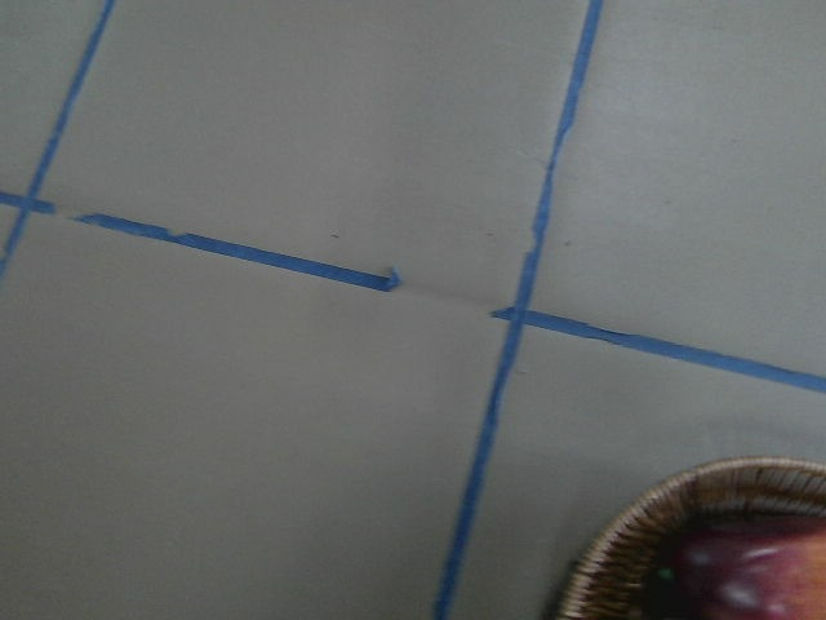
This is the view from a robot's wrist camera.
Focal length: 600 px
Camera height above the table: 40.5 centimeters
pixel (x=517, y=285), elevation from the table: 0.0 centimeters
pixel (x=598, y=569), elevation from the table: 4.0 centimeters
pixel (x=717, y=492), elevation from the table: 3.3 centimeters
